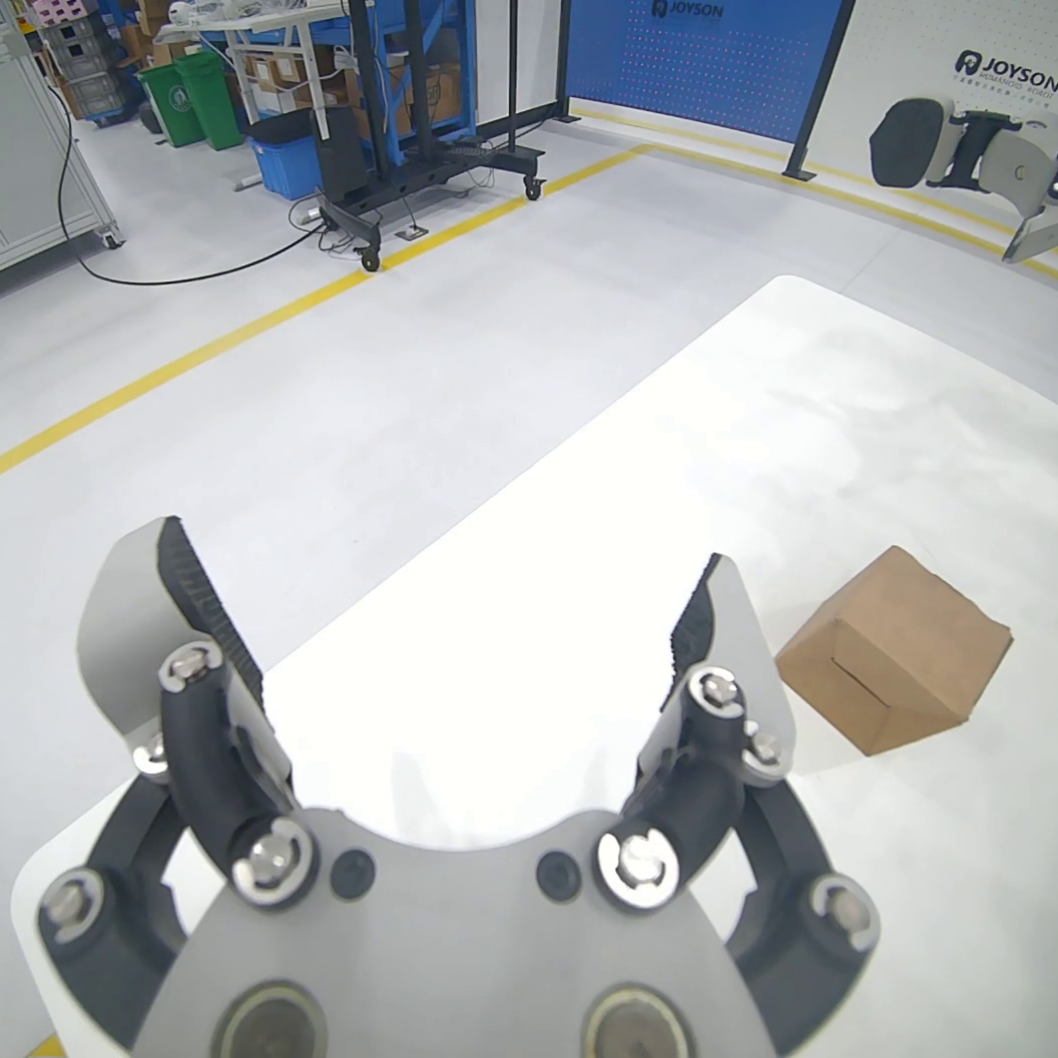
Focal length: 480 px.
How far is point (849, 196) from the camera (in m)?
2.17
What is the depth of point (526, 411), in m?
1.40
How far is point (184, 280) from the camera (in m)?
2.01
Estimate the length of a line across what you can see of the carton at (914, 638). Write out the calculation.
Real size ≈ 11.0 cm
Opposite edges: (835, 727), (957, 591)
Apparent size = √((957 − 835)² + (727 − 591)²) = 183 px
